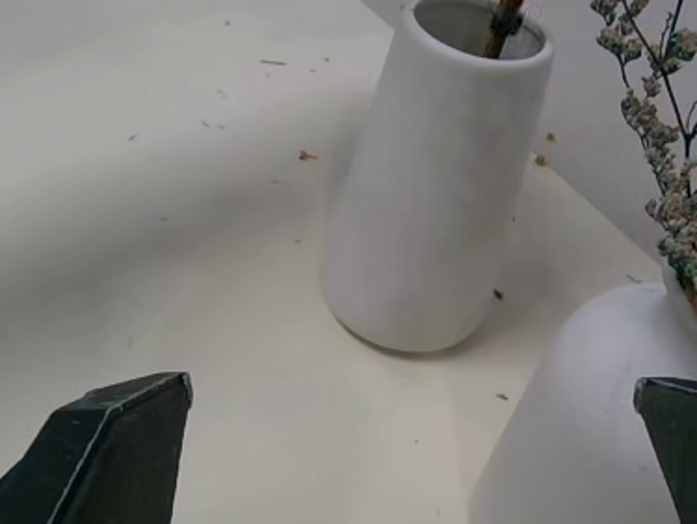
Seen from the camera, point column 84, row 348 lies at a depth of 30.9 cm.
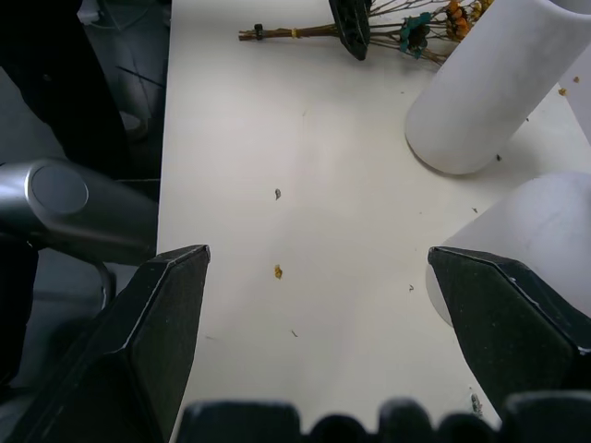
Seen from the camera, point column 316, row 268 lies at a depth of 26.2 cm.
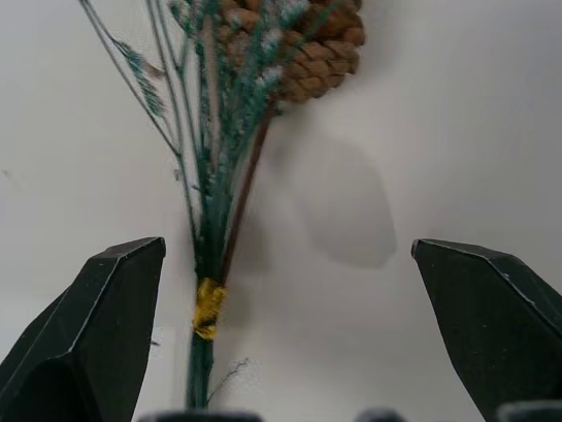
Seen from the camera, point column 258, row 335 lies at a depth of 12.4 cm.
